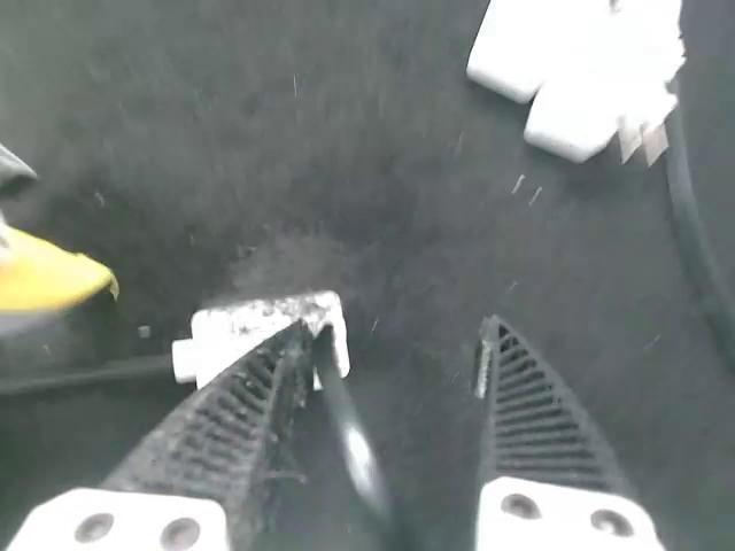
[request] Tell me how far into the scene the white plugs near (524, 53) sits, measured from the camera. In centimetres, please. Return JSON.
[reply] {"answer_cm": 19.3}
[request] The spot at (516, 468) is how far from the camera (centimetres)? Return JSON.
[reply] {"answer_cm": 8.6}
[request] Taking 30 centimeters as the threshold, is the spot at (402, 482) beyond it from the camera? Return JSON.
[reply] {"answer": false}
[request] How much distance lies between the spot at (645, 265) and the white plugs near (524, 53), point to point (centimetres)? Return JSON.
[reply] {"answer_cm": 9.6}
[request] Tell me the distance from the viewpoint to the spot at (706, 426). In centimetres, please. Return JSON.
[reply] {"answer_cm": 20.2}
